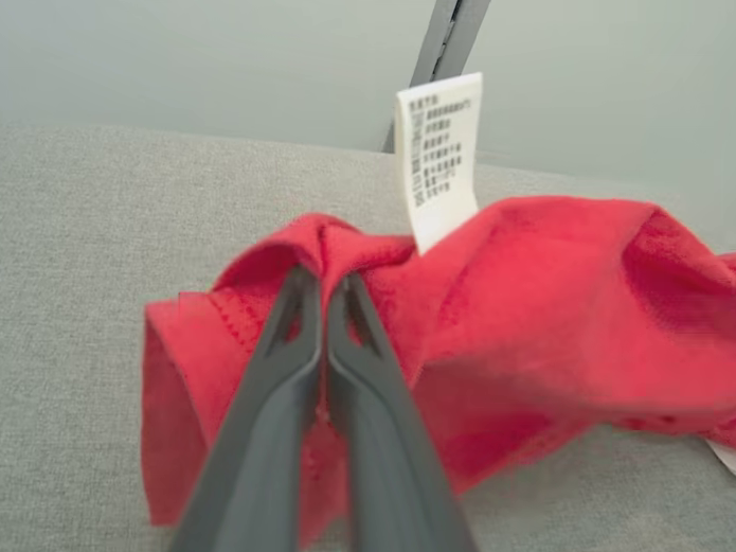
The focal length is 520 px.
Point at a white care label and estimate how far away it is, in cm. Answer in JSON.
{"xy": [436, 106], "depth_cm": 9.7}
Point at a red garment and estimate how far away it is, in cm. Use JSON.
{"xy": [573, 320], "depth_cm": 12.2}
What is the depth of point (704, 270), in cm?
15.4
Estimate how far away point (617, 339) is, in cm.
14.9
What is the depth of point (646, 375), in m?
0.157
